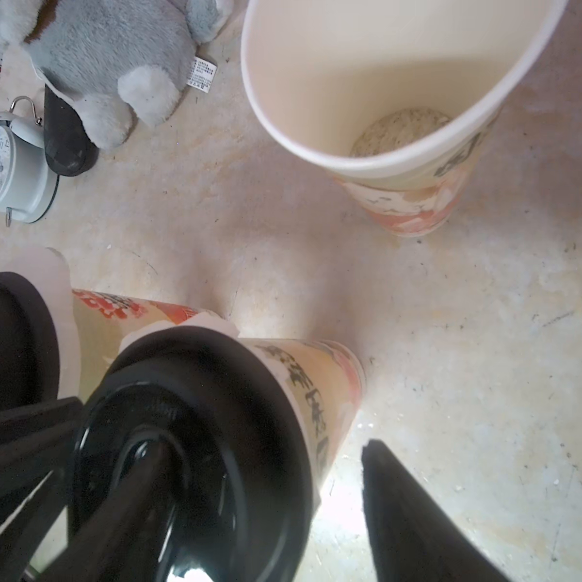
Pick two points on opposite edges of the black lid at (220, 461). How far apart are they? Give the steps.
Physical size ~ 7.5 cm
Edge pixels: (80, 426), (312, 484)
Apparent size = sqrt((312 - 80)**2 + (484 - 426)**2) = 239 px
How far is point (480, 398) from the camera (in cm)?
21.6
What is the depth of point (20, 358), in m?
0.14
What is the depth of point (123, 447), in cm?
10.2
